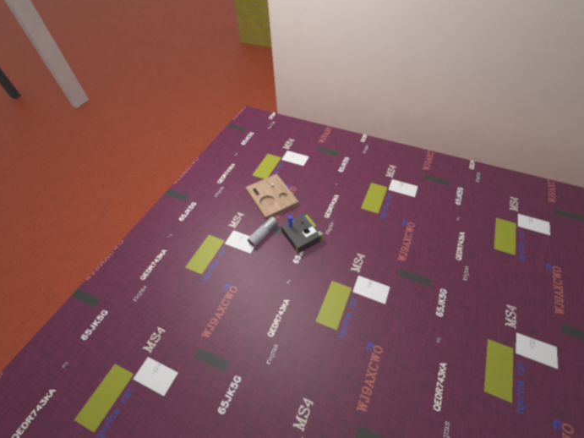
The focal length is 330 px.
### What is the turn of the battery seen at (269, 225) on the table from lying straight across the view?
50°

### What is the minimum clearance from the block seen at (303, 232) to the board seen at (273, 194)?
4.2 cm

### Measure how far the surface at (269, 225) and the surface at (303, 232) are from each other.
7.2 cm

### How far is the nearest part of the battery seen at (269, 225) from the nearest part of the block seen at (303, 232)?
1.5 cm

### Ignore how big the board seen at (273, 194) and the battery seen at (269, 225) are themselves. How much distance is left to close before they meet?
0.7 cm

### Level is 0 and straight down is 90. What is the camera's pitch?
53°

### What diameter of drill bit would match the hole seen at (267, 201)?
3.4 cm

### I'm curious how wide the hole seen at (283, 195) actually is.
1.9 cm

